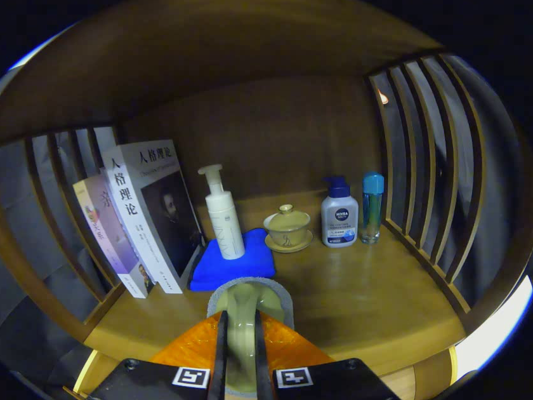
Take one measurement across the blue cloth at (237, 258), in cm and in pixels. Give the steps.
Actual size ≈ 13.1 cm
Edges: (195, 268), (270, 251)
Size in pixels = √((270 − 195)² + (268 − 251)²) = 77 px
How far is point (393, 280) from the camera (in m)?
0.24
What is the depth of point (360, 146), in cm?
32.0
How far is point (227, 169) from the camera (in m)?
0.39
